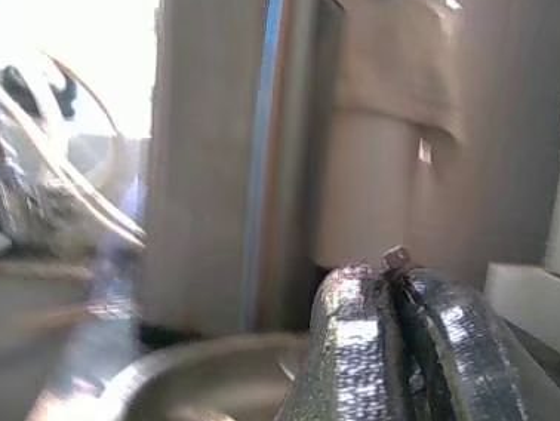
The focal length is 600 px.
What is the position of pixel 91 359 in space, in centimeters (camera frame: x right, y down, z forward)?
(-11.3, 8.9, 36.0)

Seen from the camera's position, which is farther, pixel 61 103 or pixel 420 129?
pixel 61 103

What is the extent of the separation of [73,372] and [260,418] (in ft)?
0.404

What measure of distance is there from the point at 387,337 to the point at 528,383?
18 mm

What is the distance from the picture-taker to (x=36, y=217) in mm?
459

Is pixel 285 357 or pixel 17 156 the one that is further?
pixel 17 156

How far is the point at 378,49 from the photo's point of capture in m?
0.501

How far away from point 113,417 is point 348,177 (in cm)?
32.5

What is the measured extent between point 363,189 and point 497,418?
18.03 inches

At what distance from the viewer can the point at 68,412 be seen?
29.1 cm

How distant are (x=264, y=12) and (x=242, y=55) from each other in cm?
2.8

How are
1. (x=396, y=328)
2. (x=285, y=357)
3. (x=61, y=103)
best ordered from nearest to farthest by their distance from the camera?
(x=396, y=328)
(x=285, y=357)
(x=61, y=103)

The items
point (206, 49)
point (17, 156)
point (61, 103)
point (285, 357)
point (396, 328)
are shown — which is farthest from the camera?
point (61, 103)

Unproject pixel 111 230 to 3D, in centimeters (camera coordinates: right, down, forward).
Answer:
(-15.0, 1.8, 54.3)

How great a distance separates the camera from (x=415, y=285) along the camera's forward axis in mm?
83

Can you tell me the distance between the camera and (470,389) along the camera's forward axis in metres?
0.061

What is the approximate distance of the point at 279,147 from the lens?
369 mm

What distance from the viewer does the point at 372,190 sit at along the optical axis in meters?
0.513

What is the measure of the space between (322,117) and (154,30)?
4.73 inches

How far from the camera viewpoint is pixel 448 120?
50.1cm

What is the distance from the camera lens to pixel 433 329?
0.071 m

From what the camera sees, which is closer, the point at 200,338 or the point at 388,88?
the point at 200,338

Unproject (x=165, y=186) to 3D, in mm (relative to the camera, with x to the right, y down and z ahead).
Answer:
(-72, -15, 384)
